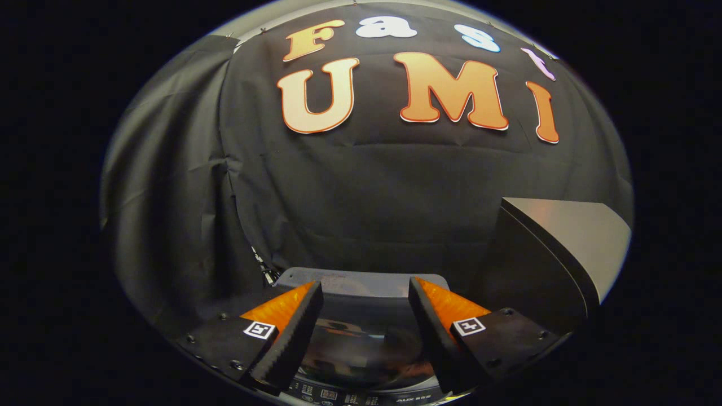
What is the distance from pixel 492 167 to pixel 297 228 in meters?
0.777

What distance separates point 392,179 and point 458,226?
0.946ft

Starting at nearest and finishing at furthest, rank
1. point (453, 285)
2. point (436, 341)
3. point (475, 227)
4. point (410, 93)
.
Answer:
point (436, 341) → point (410, 93) → point (475, 227) → point (453, 285)

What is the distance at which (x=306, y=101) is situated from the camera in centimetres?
52.8

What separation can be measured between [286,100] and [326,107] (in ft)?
0.621

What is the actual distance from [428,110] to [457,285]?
779mm

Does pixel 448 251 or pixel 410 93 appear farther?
pixel 448 251

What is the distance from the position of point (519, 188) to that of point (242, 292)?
4.539 feet

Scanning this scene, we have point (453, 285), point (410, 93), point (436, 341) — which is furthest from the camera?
point (453, 285)

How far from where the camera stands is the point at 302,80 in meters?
0.499

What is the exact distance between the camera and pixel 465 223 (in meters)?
0.565

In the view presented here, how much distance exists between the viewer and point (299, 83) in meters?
0.505

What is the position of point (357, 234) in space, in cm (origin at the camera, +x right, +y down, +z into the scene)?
(-3.0, 10.0, 66.9)

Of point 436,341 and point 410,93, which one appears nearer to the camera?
point 436,341

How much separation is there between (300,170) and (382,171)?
0.971 feet

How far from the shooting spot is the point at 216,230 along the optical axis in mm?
604

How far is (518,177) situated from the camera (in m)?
0.463

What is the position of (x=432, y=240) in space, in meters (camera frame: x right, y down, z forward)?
(0.237, 0.121, 0.613)

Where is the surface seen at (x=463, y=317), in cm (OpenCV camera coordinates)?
(5.7, 7.2, 7.9)

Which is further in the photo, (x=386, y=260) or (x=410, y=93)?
(x=386, y=260)

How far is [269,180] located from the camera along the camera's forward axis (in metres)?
0.685

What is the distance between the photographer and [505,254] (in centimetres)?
22.2

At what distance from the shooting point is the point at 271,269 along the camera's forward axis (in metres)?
0.850
